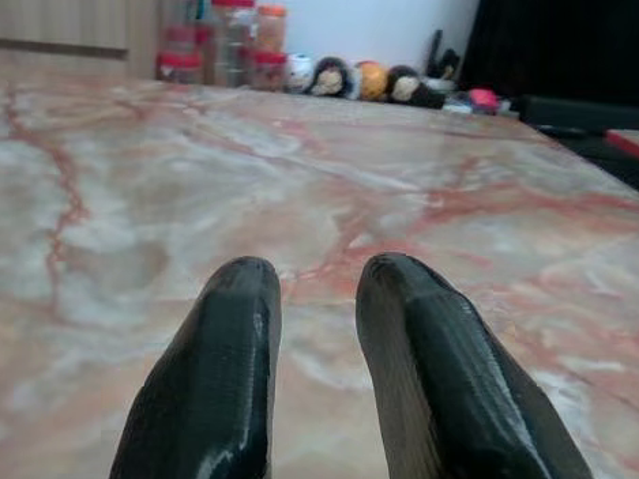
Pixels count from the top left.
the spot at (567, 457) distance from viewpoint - 0.063 m
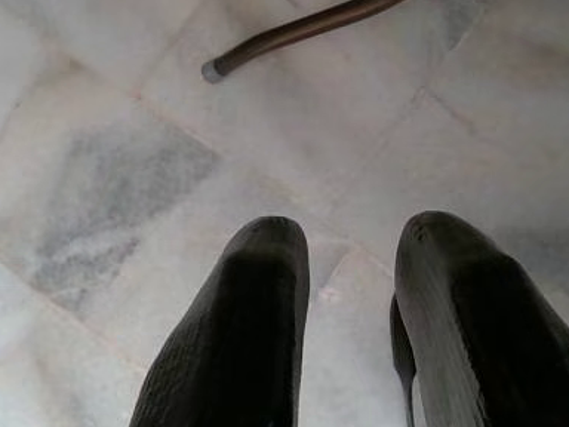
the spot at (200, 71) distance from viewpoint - 0.738 m
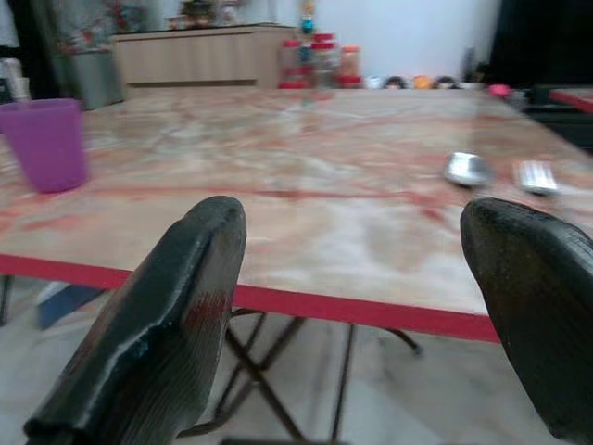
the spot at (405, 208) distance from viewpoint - 0.319 m
